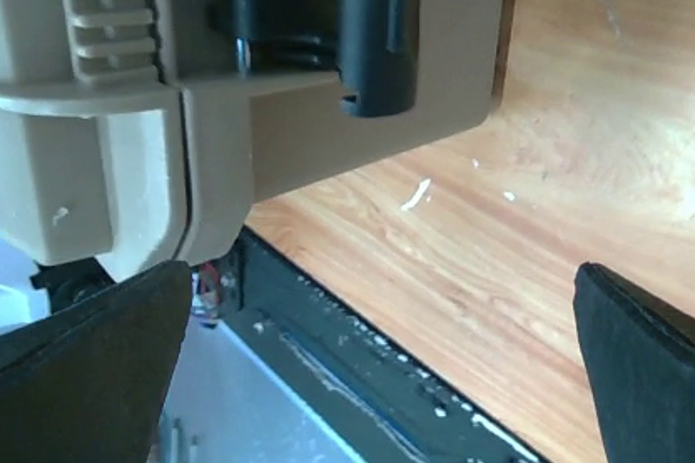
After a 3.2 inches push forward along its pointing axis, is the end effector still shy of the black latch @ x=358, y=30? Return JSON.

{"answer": false}

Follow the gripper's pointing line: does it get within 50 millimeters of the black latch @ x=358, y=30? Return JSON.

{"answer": true}

